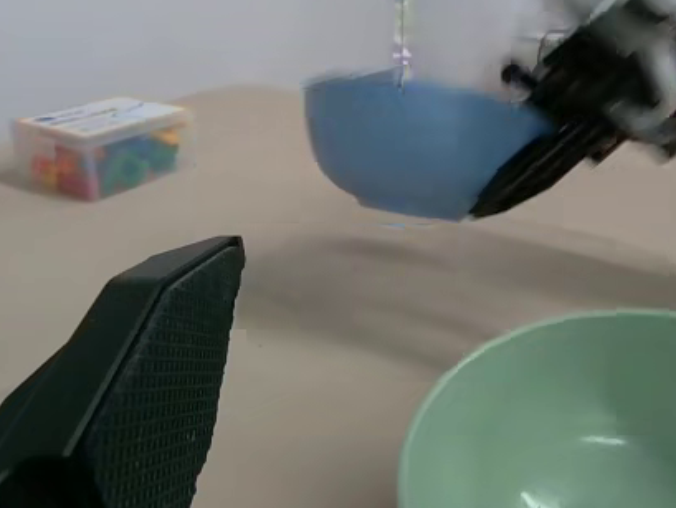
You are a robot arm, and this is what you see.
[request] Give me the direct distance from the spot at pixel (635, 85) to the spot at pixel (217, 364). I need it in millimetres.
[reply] Approximately 257 mm.
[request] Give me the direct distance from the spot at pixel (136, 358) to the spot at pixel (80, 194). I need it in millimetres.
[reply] Approximately 535 mm.
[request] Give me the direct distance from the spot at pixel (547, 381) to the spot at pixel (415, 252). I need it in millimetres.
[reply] Approximately 211 mm.
